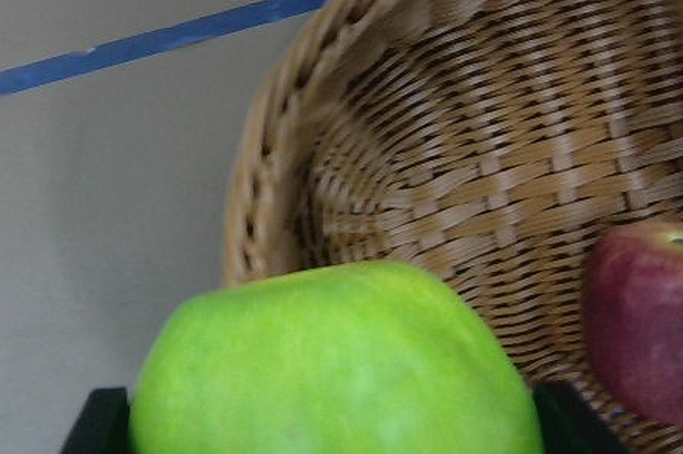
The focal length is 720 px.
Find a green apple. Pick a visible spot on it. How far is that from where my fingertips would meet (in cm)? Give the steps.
Where the fingertips would meet: at (326, 405), depth ~ 16.0 cm
Green apple: at (333, 396), depth ~ 13.2 cm
Ahead = object depth - fingertip depth = 13.2 - 16.0 = -2.8 cm
Right of the fingertips ~ -0.1 cm
Down from the fingertips ~ -1.2 cm
Total distance = sqrt(ahead**2 + right**2 + down**2) = sqrt((-2.8)**2 + (-0.1)**2 + (-1.2)**2) = 3.0 cm
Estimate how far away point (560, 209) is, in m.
0.335
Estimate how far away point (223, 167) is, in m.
0.317
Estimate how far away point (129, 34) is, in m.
0.307
